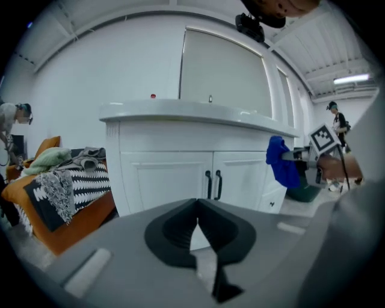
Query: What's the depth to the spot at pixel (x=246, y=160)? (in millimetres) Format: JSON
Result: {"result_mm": 328}
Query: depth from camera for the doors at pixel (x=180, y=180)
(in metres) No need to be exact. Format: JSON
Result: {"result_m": 0.28}
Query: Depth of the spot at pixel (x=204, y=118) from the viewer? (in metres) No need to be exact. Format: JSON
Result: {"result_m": 0.24}
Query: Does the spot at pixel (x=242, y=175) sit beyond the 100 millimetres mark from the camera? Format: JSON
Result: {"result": true}
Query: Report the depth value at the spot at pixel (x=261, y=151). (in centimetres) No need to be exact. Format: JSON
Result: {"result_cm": 34}
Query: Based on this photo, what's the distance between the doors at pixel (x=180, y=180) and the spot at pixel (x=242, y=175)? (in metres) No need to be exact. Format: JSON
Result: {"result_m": 0.24}
